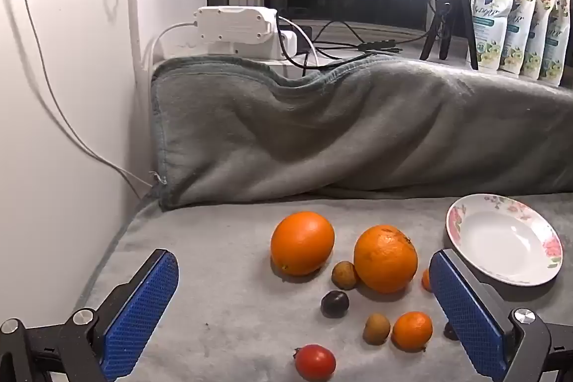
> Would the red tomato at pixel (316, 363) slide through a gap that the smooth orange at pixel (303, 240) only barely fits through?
yes
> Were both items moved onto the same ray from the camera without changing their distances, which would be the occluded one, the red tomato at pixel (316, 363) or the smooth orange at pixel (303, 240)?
the smooth orange
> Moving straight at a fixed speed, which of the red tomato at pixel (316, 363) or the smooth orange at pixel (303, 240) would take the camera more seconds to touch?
the smooth orange
